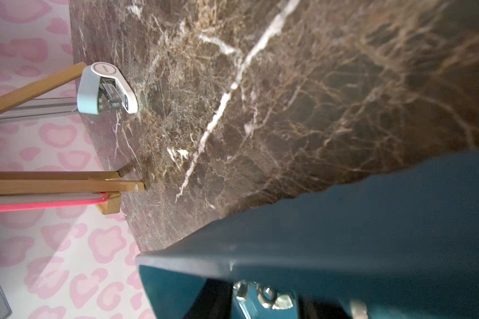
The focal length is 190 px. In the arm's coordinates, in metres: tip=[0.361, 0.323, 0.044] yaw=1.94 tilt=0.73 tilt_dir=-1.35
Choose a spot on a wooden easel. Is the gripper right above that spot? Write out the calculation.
Wooden easel: pixel (56, 184)
Spot straight below the gripper: (294, 227)
Offset right in the picture ≈ -0.282 m
Offset up in the picture ≈ -0.037 m (measured in the arm's xy plane; from this camera angle, the point appears above the landing spot)
Picture right, in the arm's axes = (cos(yaw), sin(yaw)) = (cos(1.94), sin(1.94)) = (-0.361, 0.933)
Picture up, in the arm's axes = (-sin(yaw), cos(yaw)) = (-0.933, -0.361)
Move = offset right × picture right + offset up × picture up = -0.282 × (-0.361, 0.933) + (-0.037) × (-0.933, -0.361) = (0.136, -0.250) m
New position = tip + move = (0.361, 0.323) + (0.136, -0.250) = (0.497, 0.073) m
Distance to move = √(0.136² + (-0.250)²) = 0.285 m
Lined up (within 0.02 m)? 0.285 ≥ 0.02, so no
